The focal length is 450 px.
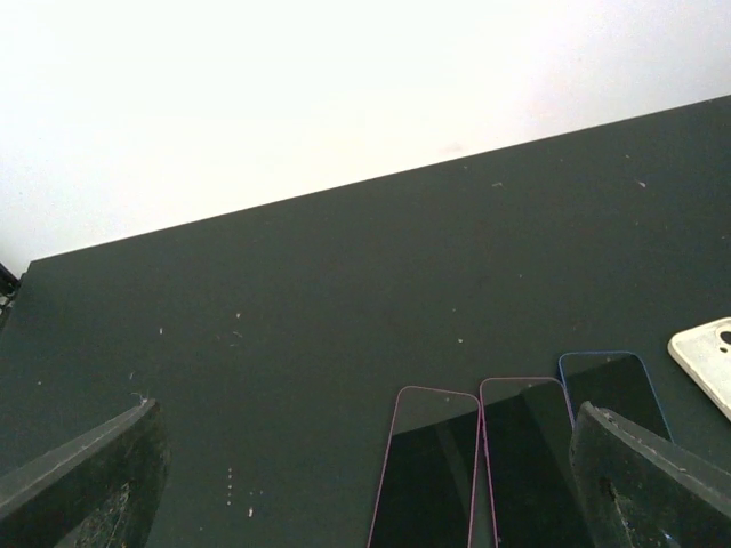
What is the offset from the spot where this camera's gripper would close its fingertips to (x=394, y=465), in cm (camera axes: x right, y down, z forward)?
(2.2, 11.8, 26.4)

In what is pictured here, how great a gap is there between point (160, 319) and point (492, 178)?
0.446m

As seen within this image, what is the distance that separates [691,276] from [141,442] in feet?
1.731

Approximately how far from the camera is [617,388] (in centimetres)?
37.7

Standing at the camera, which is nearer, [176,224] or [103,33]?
[103,33]

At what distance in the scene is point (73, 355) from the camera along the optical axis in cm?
47.4

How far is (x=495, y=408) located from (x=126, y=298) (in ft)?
1.397

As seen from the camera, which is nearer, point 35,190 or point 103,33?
point 103,33

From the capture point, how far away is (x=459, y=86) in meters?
0.563

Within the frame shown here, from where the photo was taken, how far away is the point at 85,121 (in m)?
0.492

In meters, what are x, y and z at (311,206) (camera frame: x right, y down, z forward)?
(-0.074, -0.095, 0.599)

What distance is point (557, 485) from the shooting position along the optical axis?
0.333 m

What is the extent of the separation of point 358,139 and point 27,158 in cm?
38.5

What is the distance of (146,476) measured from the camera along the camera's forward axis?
0.086 m

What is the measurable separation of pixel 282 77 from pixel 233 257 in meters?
0.218

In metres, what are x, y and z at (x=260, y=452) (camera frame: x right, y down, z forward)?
(-0.091, 0.150, 0.382)

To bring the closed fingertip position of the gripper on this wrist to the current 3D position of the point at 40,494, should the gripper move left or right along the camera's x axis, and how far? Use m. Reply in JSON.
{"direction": "left", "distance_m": 0.046}

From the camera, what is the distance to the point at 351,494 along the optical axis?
35.0cm

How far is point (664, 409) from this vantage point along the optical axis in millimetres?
368

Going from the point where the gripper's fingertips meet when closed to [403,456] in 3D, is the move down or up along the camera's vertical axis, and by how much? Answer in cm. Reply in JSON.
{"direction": "down", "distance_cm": 11.2}

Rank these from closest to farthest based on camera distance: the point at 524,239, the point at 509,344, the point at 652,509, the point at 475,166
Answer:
the point at 652,509
the point at 509,344
the point at 524,239
the point at 475,166

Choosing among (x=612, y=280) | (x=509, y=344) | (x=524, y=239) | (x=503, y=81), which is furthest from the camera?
(x=503, y=81)

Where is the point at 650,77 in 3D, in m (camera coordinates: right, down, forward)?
(0.395, -0.279, 0.617)

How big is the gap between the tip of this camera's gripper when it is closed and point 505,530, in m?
0.286

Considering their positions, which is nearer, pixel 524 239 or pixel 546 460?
pixel 546 460

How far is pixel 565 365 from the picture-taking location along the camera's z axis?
398 mm

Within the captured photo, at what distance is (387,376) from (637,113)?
1.835 ft
